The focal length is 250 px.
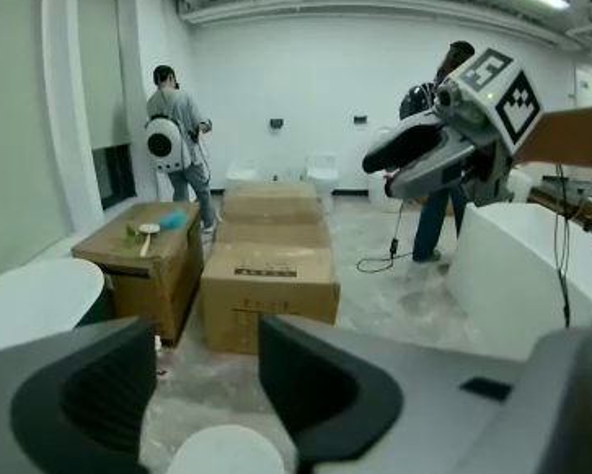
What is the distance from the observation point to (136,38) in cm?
133.5

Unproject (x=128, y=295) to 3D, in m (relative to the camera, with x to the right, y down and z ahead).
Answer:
(-0.706, 0.286, 0.904)

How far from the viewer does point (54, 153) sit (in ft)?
3.043

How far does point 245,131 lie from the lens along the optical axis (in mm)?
3102

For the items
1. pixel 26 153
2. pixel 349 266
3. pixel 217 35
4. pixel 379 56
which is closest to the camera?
pixel 26 153

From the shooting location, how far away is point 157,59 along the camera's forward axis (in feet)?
5.553

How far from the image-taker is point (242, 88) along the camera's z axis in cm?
285.7

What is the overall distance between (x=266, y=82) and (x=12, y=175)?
9.907ft

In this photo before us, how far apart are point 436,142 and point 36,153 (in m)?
1.663

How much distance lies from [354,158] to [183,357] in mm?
3169

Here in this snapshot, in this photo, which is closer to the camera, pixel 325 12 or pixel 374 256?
pixel 374 256

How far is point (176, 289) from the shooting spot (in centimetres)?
103.2

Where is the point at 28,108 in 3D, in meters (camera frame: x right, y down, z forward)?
(-1.363, -0.660, 0.671)

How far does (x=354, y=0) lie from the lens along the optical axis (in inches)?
88.03

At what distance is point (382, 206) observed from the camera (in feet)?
10.601

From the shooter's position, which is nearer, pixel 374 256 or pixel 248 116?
pixel 374 256

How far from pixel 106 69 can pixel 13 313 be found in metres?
1.858

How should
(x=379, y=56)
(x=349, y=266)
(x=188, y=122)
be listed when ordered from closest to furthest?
(x=188, y=122) < (x=349, y=266) < (x=379, y=56)

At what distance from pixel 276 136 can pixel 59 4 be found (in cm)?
280.0

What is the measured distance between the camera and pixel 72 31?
694mm

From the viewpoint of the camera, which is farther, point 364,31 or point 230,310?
point 364,31

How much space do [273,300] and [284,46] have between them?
3200 millimetres

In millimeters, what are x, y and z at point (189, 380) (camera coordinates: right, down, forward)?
(-409, 636, 937)
